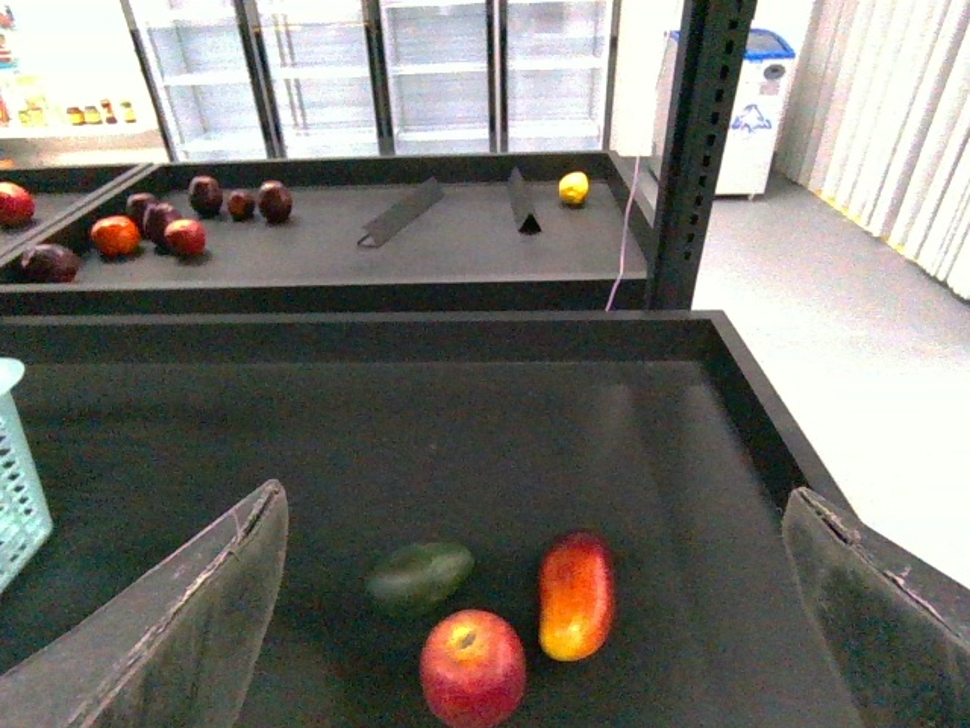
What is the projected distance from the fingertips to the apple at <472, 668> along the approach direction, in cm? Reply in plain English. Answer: The gripper's remaining advance to be level with the apple at <472, 668> is 19.2 centimetres.
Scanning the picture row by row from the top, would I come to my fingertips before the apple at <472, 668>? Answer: Yes.
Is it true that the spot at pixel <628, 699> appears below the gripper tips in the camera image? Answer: Yes.
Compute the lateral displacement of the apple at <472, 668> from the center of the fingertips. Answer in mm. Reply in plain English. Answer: Compared with the fingertips, the apple at <472, 668> sits off to the side by 18 millimetres to the left.
